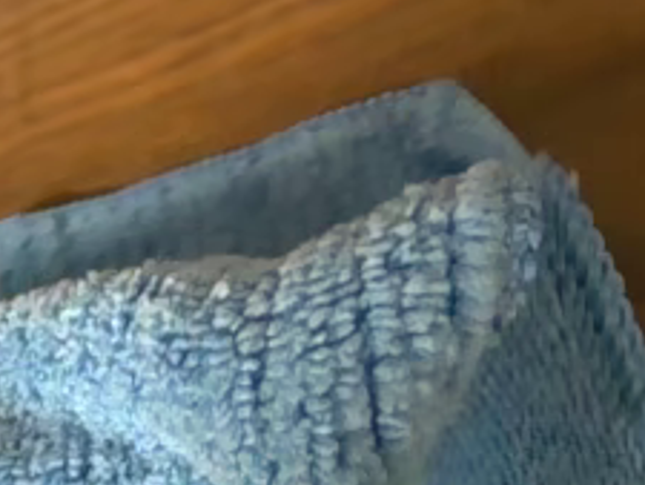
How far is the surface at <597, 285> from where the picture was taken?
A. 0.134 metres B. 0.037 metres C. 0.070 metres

A

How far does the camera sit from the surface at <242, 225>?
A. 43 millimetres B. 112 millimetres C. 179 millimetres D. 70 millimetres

C

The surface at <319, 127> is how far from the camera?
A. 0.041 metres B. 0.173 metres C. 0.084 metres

B

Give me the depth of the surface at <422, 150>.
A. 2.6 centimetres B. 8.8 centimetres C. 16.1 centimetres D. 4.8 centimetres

C

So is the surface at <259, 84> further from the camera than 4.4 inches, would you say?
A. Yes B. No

A

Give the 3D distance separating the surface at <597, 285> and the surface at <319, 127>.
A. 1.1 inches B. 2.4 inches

B

